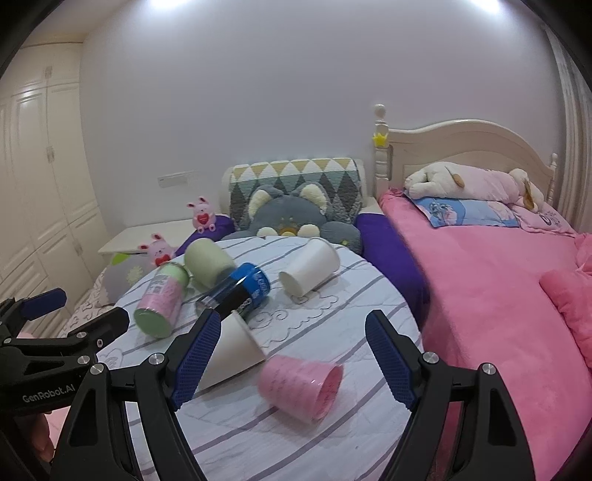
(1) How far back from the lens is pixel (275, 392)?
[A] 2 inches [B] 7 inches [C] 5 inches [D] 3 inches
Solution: B
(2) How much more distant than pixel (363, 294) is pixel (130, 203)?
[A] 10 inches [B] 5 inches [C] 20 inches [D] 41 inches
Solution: D
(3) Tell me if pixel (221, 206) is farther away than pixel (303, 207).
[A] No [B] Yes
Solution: B
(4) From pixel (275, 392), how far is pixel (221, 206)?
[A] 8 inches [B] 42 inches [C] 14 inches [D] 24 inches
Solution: B
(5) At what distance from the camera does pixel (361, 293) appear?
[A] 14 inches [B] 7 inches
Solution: A
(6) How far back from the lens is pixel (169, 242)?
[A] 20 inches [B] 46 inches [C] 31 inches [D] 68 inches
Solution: B
